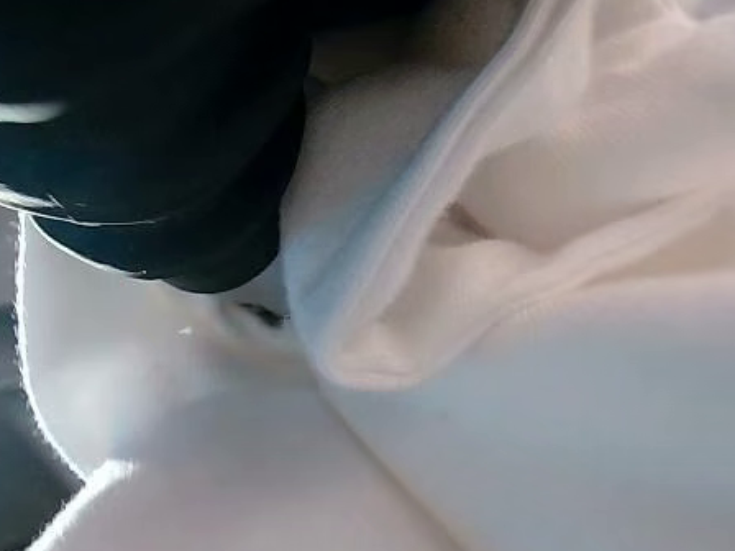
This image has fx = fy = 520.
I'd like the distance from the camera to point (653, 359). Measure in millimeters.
65 mm
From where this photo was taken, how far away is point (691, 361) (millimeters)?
64 mm
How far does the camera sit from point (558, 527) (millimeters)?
67 mm
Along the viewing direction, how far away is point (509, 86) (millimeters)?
66 mm
